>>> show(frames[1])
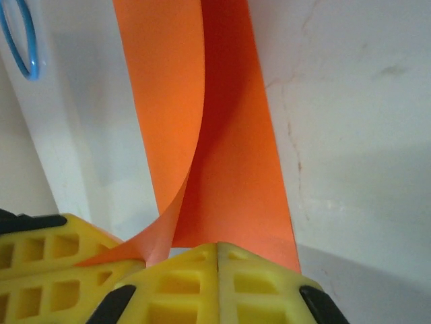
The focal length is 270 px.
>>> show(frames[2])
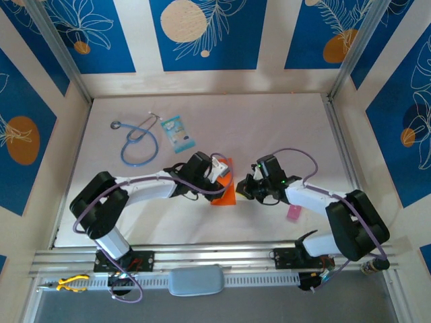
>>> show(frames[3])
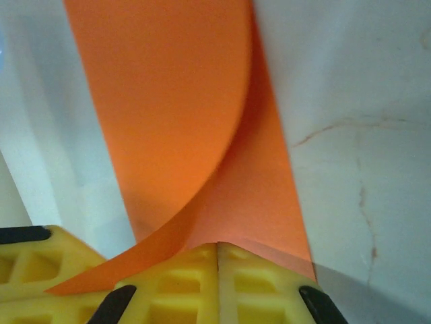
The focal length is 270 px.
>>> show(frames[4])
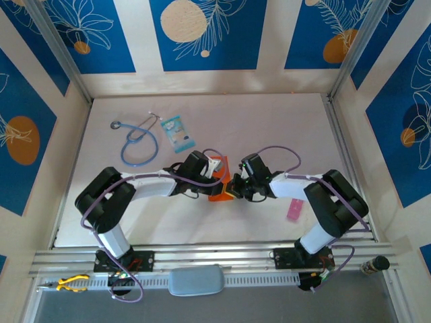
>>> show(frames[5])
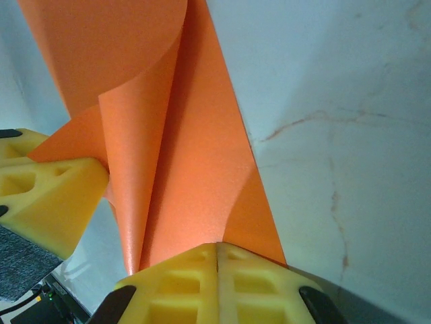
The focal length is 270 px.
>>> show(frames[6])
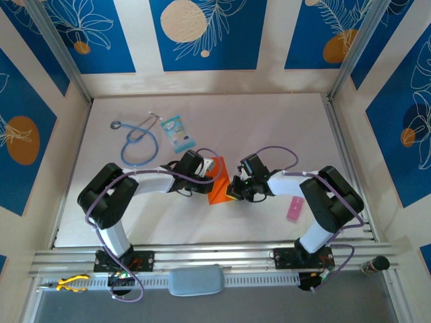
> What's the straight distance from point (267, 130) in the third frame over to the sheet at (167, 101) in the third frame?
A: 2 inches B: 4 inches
A: 2 inches
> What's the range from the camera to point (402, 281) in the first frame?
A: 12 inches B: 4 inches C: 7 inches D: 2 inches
B: 4 inches
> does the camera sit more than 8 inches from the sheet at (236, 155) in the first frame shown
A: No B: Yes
A: No
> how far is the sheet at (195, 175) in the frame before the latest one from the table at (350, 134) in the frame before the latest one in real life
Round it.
2 inches
